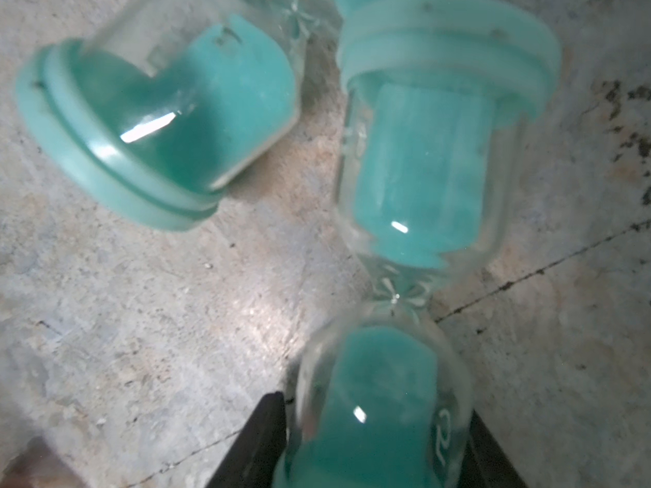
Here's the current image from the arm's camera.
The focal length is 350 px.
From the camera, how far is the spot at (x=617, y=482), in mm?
Approx. 90 mm.
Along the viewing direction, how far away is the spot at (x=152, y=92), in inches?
Approx. 2.9 in.
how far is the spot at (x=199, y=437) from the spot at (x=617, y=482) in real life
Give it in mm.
Approx. 118 mm.
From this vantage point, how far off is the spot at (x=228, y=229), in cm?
Approx. 10.4 cm.
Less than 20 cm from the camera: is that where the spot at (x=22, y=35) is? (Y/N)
Y.
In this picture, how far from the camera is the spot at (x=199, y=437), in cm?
Approx. 11.3 cm.
